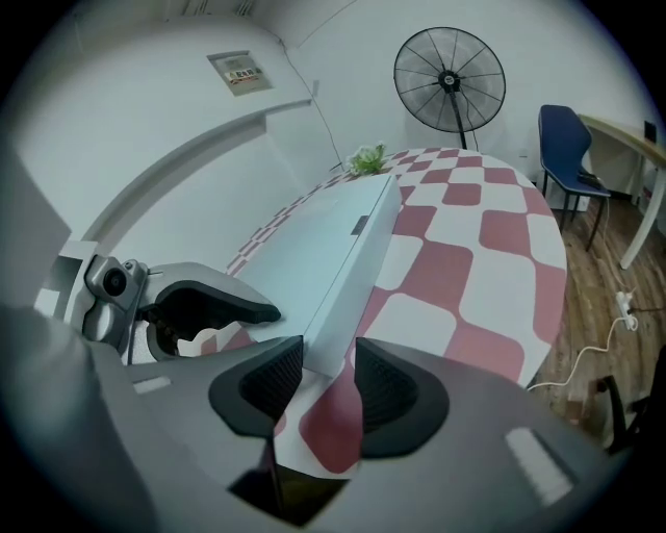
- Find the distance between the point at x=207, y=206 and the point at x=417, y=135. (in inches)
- 71.7 in or so.
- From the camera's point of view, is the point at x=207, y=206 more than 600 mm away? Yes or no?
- Yes
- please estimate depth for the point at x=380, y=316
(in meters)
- 0.152 m from the camera.
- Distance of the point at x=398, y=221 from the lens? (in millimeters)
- 247 mm from the camera.
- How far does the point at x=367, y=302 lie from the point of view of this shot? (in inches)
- The point at x=367, y=302 sits about 6.8 in away.
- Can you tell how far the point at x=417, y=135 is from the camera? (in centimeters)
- Estimated at 110.3 cm.
